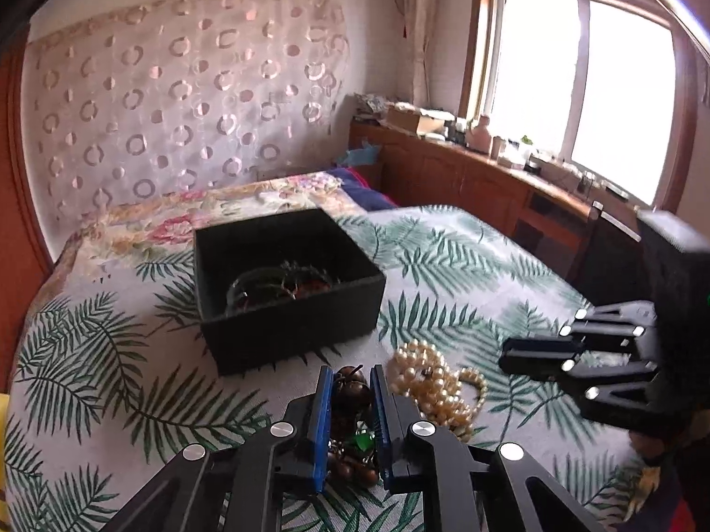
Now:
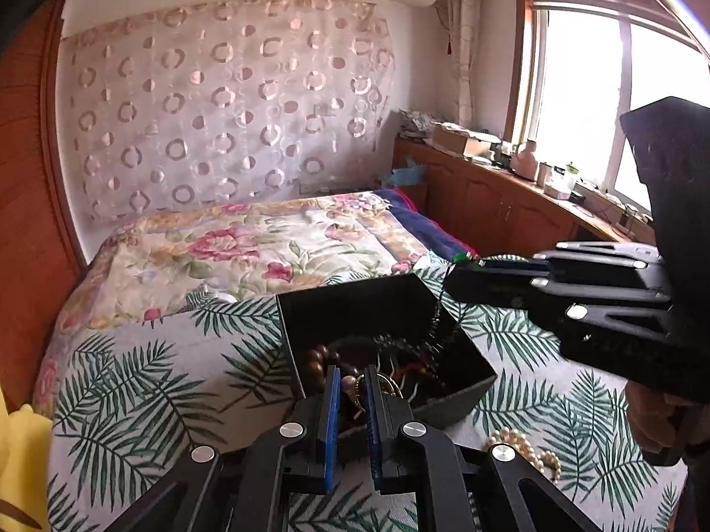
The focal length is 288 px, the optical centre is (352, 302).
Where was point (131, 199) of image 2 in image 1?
[94, 197]
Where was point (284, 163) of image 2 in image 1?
[240, 151]
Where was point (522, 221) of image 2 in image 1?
[476, 193]
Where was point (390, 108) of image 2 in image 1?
[345, 92]
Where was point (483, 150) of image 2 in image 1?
[437, 127]
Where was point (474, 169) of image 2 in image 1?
[427, 145]
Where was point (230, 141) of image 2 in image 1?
[188, 133]
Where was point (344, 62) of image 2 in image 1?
[298, 50]
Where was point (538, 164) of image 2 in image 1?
[492, 137]
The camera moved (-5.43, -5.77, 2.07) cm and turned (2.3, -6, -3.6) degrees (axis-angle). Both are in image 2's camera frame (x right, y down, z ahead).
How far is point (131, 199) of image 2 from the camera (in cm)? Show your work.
Match in image 1: (94, 197)
Lens distortion: too large to triangulate
Depth ≈ 141.0 cm
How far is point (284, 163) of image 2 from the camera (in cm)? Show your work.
Match in image 1: (240, 151)
Lens distortion: too large to triangulate
Depth ≈ 178.2 cm
